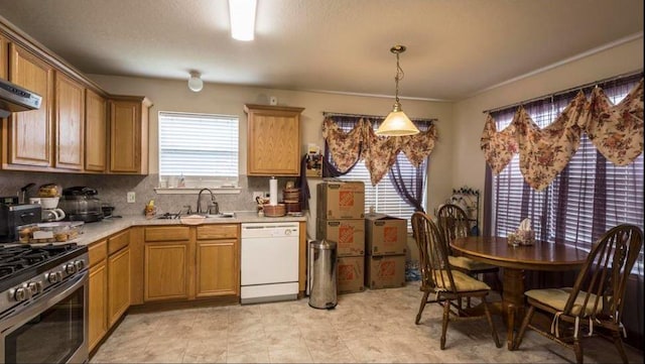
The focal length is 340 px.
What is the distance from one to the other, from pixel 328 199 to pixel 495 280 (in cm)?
214

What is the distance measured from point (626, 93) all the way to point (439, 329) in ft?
7.82

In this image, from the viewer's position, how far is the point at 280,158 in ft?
12.6

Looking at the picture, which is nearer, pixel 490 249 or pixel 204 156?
pixel 490 249

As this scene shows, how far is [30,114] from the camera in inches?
87.7

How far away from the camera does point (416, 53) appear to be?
3.01m

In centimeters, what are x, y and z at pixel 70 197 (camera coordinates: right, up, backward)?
(-225, -13, -301)

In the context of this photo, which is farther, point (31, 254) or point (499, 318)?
point (499, 318)

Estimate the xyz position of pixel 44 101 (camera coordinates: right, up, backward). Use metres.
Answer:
(-1.97, 0.57, -2.39)

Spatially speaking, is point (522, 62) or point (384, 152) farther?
point (384, 152)

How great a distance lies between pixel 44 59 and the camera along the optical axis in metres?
2.37

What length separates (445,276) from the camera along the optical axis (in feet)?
9.43

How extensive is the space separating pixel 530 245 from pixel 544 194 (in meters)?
0.68

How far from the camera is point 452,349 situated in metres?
2.62

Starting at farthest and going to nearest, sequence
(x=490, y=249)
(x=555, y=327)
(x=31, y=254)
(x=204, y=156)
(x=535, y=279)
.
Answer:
(x=204, y=156)
(x=535, y=279)
(x=490, y=249)
(x=555, y=327)
(x=31, y=254)

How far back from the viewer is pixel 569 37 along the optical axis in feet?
8.69

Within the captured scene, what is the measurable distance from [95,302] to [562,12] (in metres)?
3.84

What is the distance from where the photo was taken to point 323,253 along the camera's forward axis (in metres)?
3.44

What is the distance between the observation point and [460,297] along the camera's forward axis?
2.70 meters

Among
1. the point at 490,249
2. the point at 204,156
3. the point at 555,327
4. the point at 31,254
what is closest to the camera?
the point at 31,254

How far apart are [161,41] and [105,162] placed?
4.65ft

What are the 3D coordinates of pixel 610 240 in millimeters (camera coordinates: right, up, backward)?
(1842, -374, -2162)

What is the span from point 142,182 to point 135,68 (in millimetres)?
1208
